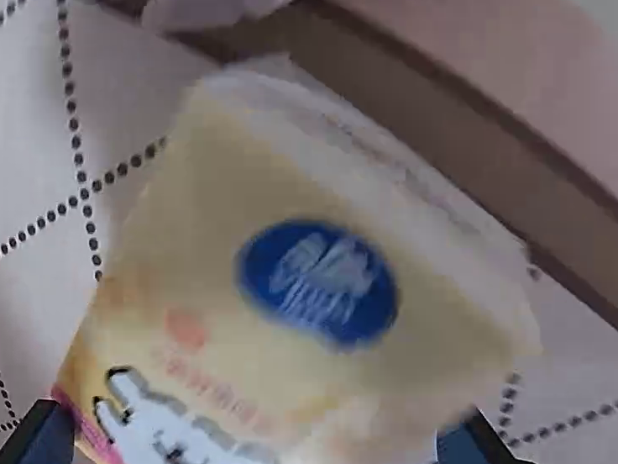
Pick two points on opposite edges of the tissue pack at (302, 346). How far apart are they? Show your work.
Physical size ≈ 6.3 cm
Opposite edges: (132, 209), (422, 443)
Apparent size = √((422 − 132)² + (443 − 209)²) = 373 px
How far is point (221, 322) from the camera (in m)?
0.08
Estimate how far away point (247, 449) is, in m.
0.09
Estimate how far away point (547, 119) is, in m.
0.10
